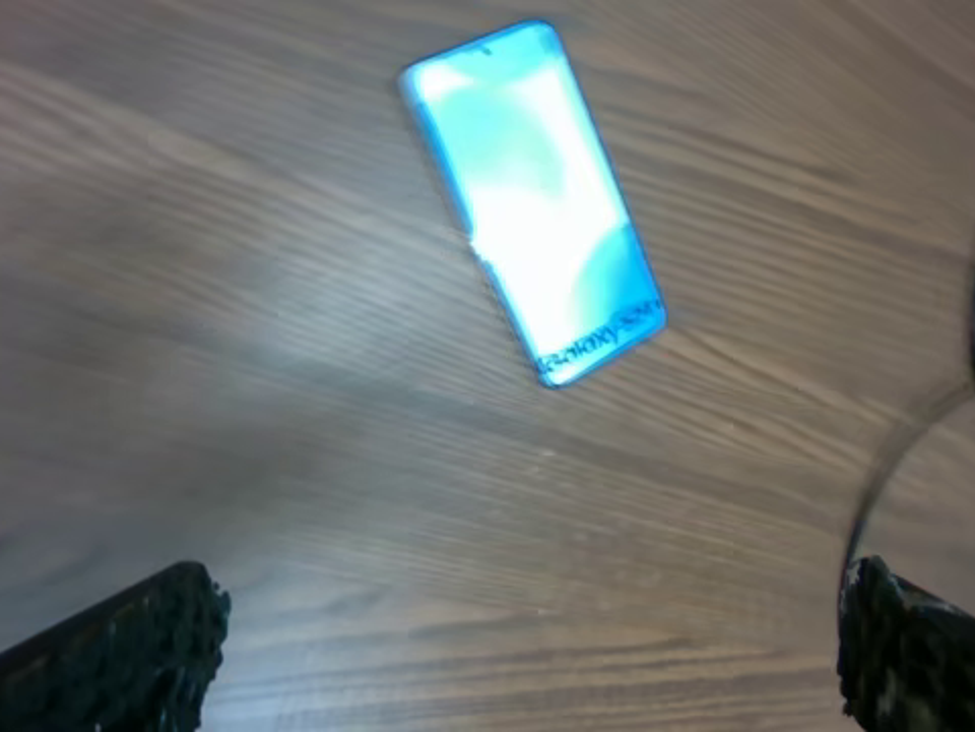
Along its own axes, the gripper should go toward the phone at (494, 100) by 20 mm left and 50 mm up.
Counting only the direction the gripper points, the phone is ahead of the jaw tips by 244 mm.
